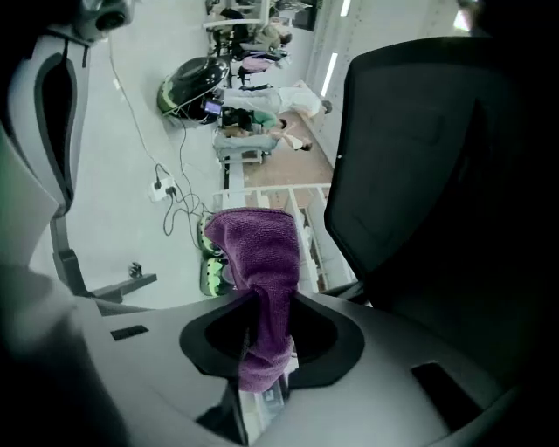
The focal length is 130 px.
At what distance from the camera does point (313, 228) appear? 7.2 ft.
Guess how far the purple cloth at (262, 262) is from the lens. 0.3 ft.
How far is point (348, 139) from me, looking through this camera? 0.5 ft.
How big is the depth gap between point (314, 122) and point (190, 223)? 9.2 ft.
